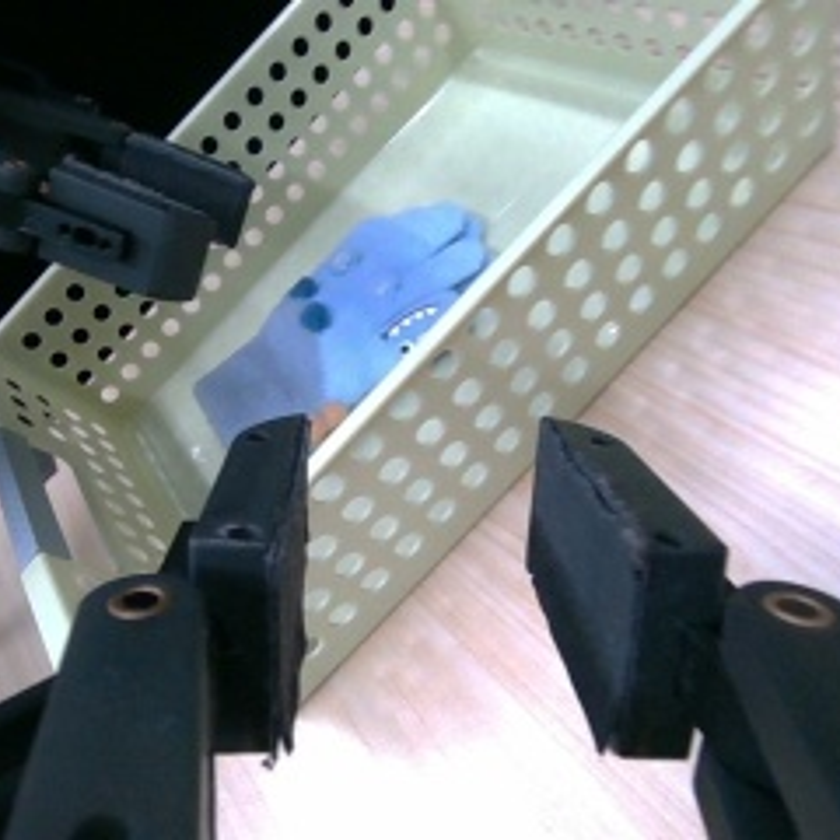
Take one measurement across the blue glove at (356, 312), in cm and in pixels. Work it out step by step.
Real size ≈ 13.4 cm
Edge pixels: (226, 443), (461, 208)
Size in pixels = √((461 − 226)² + (443 − 208)²) = 332 px
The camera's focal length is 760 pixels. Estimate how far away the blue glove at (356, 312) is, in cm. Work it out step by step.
Distance from the camera = focal length × real size ÷ size in pixels = 760 × 13.4 ÷ 332 = 30.7 cm
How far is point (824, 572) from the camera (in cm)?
19.2
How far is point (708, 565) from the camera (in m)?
0.07
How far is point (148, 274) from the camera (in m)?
0.19
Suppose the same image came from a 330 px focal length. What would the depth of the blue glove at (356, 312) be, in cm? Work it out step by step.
Distance from the camera = focal length × real size ÷ size in pixels = 330 × 13.4 ÷ 332 = 13.3 cm
